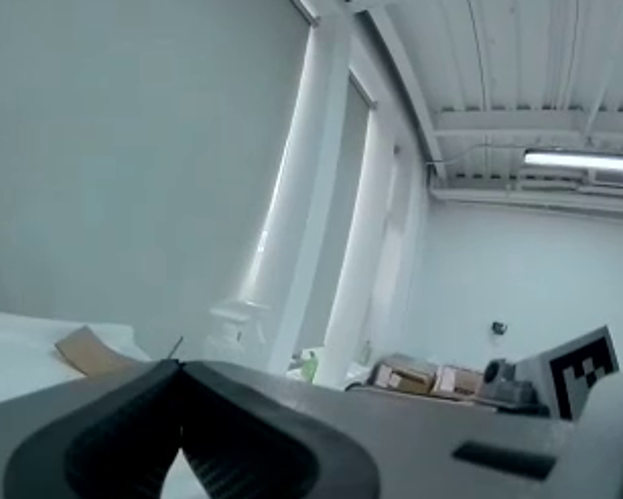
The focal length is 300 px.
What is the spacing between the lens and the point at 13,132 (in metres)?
0.47

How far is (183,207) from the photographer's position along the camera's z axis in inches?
40.82

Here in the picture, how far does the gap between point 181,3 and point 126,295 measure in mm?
1111

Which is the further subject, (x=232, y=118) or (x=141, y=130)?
(x=232, y=118)

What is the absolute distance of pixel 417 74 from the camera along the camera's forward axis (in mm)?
2669

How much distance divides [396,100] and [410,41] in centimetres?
51.7

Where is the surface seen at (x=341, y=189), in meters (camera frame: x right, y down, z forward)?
(0.225, -0.418, 2.259)

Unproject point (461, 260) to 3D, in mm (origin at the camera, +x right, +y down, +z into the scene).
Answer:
(1884, 157, 4053)

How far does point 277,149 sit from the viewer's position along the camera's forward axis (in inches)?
59.61

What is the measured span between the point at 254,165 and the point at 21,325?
1150mm

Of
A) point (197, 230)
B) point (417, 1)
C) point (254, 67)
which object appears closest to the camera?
point (197, 230)

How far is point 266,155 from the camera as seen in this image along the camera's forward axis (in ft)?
4.75

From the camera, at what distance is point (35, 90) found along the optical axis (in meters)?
0.50

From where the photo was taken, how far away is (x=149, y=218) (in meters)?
0.91

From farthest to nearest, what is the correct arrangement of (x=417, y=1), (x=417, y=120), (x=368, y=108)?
(x=417, y=120)
(x=368, y=108)
(x=417, y=1)

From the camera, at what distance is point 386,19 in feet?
5.96

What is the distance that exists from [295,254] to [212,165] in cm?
59.7

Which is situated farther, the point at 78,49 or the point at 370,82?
the point at 370,82

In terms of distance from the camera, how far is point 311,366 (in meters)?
1.93

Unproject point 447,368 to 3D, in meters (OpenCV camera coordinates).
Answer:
(1.244, 1.031, 2.826)

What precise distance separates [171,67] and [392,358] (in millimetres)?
3196

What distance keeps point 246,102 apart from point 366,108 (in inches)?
63.74

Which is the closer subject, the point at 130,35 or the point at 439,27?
the point at 130,35
